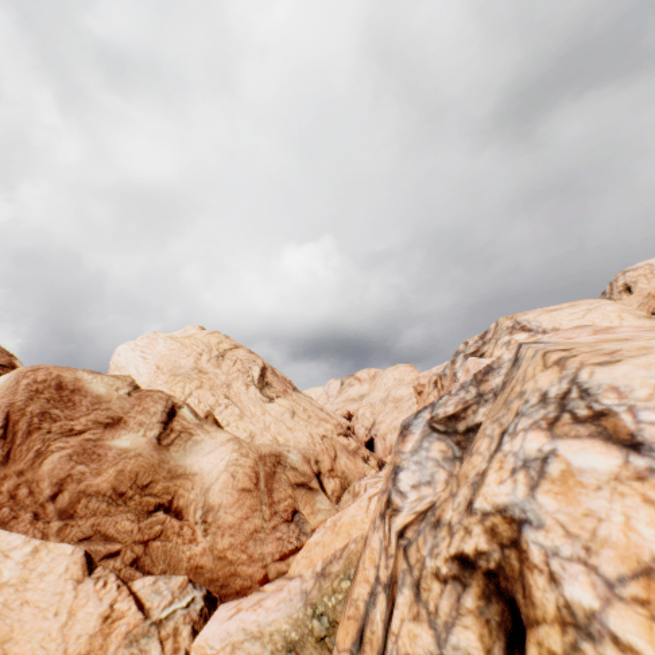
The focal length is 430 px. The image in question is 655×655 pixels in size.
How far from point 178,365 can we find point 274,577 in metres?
16.4

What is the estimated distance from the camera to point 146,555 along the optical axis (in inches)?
712

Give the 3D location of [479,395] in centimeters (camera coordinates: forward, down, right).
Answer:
(954, 156, 340)

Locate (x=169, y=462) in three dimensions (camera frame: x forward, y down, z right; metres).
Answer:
(20.49, 6.55, -7.54)

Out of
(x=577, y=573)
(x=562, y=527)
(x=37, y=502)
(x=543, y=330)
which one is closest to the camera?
(x=577, y=573)

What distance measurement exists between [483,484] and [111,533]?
17.6 m

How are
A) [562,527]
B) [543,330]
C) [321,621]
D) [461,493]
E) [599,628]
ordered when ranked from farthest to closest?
1. [543,330]
2. [321,621]
3. [461,493]
4. [562,527]
5. [599,628]

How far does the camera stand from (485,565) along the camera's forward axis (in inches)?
215

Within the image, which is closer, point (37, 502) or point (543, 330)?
point (37, 502)

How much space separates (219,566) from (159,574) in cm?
244

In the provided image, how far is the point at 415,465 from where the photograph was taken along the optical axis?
9127 millimetres

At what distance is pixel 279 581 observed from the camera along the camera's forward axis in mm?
19661

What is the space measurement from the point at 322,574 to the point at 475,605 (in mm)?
11564

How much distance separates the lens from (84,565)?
17007 millimetres

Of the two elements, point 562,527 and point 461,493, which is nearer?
point 562,527

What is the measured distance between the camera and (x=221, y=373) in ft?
98.9

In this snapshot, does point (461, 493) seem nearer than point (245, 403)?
Yes

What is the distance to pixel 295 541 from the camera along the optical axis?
20684 millimetres

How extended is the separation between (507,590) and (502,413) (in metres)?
2.50

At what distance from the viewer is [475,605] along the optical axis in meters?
5.41

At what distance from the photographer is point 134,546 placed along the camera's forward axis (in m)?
18.0

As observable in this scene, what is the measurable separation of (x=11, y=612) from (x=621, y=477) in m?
19.5

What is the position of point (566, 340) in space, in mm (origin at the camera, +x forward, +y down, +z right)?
(8286, 283, 4649)
